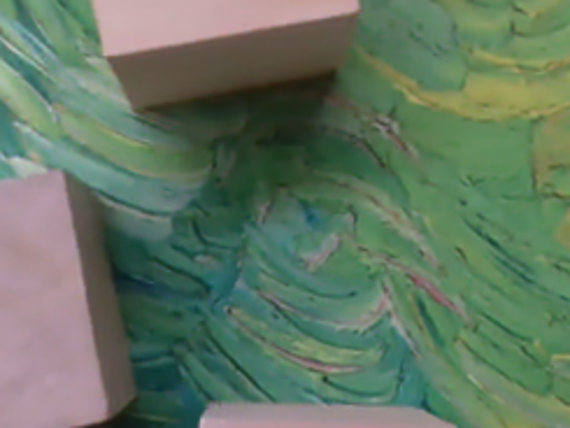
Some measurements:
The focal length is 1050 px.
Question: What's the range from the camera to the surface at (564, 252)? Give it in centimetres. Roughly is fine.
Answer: Maybe 30cm.

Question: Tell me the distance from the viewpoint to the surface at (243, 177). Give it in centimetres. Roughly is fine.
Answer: 30cm from the camera.

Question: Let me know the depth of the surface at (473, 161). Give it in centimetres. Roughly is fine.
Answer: It's 31cm away.

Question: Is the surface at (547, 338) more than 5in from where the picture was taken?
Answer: yep

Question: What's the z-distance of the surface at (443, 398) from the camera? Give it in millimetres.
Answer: Somewhere near 299mm.

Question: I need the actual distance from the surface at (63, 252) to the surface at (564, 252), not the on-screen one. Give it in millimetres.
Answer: ~147mm

